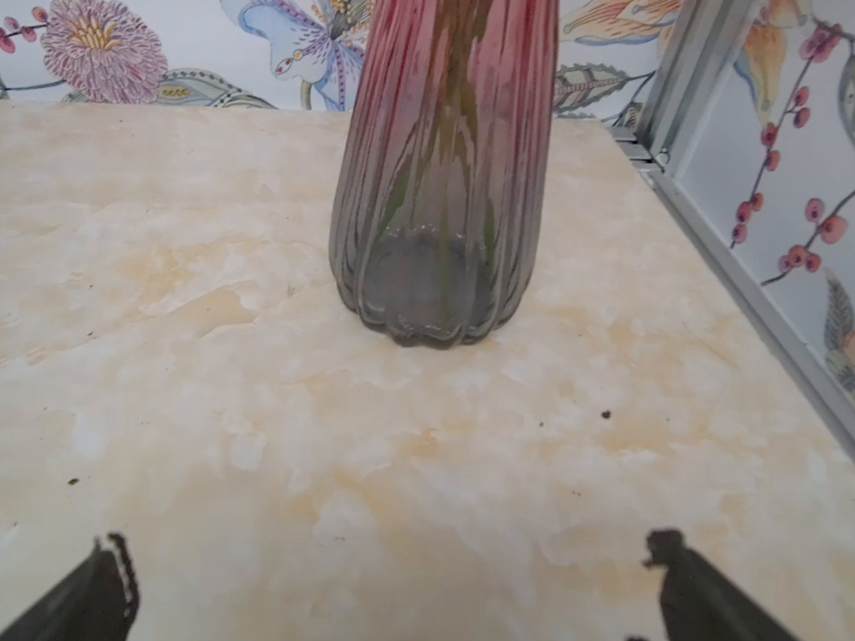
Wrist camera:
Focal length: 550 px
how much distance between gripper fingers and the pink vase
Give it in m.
about 0.154m
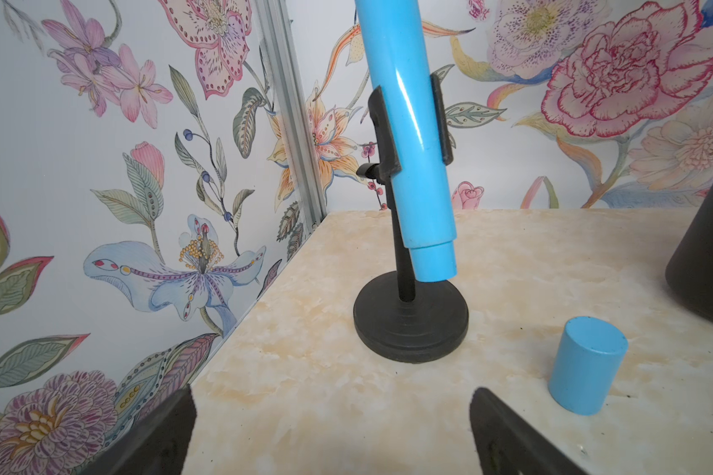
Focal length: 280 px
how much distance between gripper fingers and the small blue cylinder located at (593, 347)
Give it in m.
about 0.171m
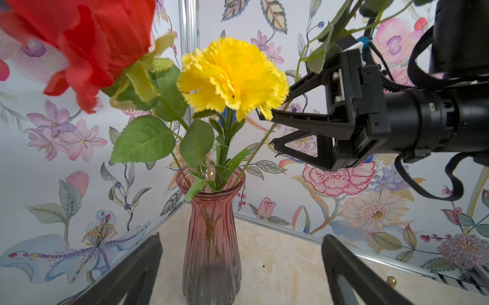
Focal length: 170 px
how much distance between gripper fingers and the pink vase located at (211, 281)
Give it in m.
about 0.219m
